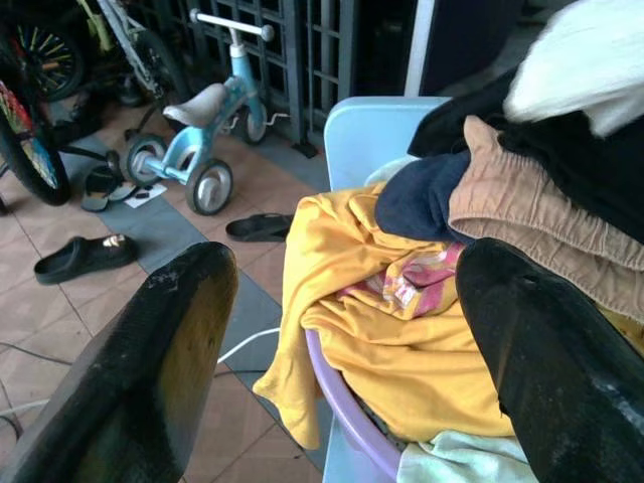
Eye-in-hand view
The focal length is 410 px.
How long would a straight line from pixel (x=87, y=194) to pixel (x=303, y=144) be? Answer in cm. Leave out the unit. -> 69.8
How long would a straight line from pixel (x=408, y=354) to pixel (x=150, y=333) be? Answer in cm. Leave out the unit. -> 21.5
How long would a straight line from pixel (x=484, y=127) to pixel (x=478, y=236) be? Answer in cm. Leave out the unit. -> 6.2
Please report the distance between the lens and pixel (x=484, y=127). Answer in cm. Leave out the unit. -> 22.8
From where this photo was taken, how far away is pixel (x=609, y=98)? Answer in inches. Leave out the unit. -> 7.0
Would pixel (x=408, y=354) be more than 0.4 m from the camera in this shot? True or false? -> false
